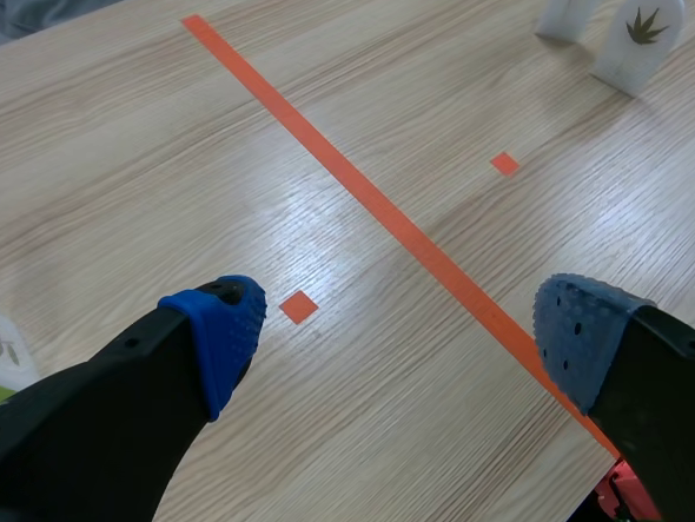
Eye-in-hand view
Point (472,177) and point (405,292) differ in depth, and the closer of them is point (405,292).
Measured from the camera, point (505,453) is 277 millimeters away.
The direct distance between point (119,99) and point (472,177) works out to 314 millimeters.
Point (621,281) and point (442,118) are 201 millimeters apart.
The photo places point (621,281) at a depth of 337 millimeters.
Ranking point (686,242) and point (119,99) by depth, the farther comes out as point (119,99).
